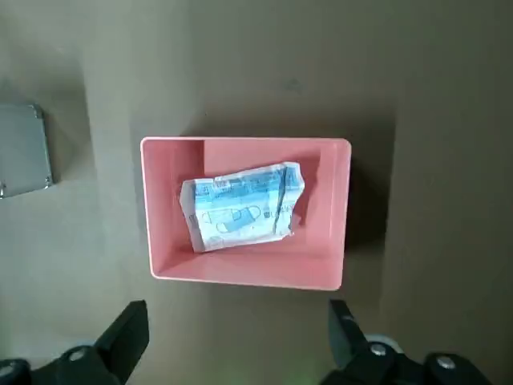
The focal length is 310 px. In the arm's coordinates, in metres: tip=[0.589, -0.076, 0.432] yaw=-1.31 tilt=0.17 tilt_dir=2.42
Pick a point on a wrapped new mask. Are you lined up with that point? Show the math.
Wrapped new mask: pixel (244, 207)
Where the gripper would land: (285, 177)
Error right in the image ≈ -0.073 m
Error up in the image ≈ -0.056 m
Image right, in the arm's axes = (cos(yaw), sin(yaw)) = (cos(-1.31), sin(-1.31)) = (0.258, -0.966)
Image up, in the arm's axes = (-sin(yaw), cos(yaw)) = (0.966, 0.258)
Move = error right · image right + error up · image up = -0.073 · (0.258, -0.966) + (-0.056) · (0.966, 0.258) = (-0.073, 0.056) m
Target = tip + move = (0.589, -0.076) + (-0.073, 0.056) = (0.516, -0.020) m
Distance to move = √((-0.073)² + 0.056²) = 0.092 m
Lined up (within 0.02 m)? 0.092 ≥ 0.02, so no
